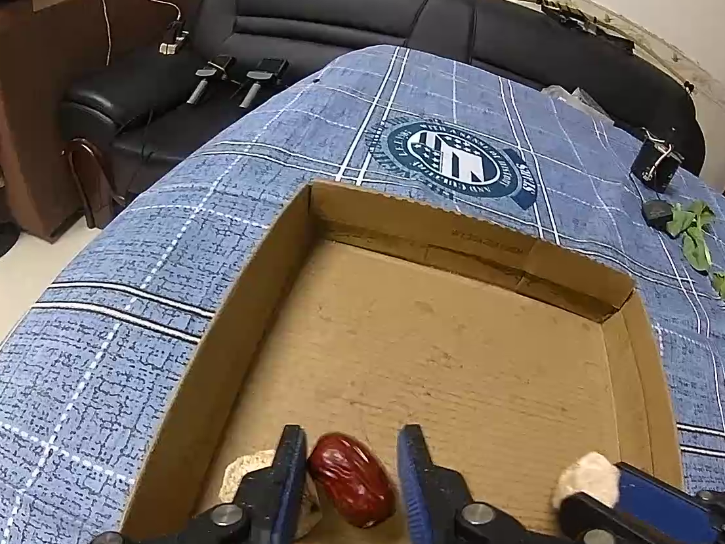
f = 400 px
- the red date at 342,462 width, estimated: 2 centimetres
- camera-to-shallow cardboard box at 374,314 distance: 20 centimetres
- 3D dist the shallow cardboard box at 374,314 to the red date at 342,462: 9 centimetres
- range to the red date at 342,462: 12 centimetres
